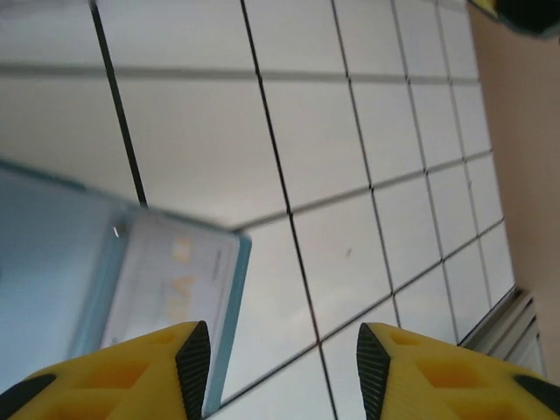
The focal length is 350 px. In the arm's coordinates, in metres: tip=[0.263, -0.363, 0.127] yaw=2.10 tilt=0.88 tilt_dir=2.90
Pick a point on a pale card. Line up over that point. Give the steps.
Pale card: at (171, 280)
Going straight down, the gripper lands at: (146, 299)
Offset right in the image ≈ 0.014 m
Offset up in the image ≈ 0.009 m
Image right, in the arm's axes = (cos(yaw), sin(yaw)) = (cos(2.10), sin(2.10)) = (-0.505, 0.863)
Image up, in the arm's axes = (-sin(yaw), cos(yaw)) = (-0.863, -0.505)
Move = offset right × image right + offset up × image up = 0.014 × (-0.505, 0.863) + 0.009 × (-0.863, -0.505) = (-0.015, 0.008) m
New position = tip + move = (0.263, -0.363) + (-0.015, 0.008) = (0.248, -0.355) m
Distance to move = √((-0.015)² + 0.008²) = 0.017 m
Already lined up (within 0.02 m)? 0.017 < 0.02, so yes
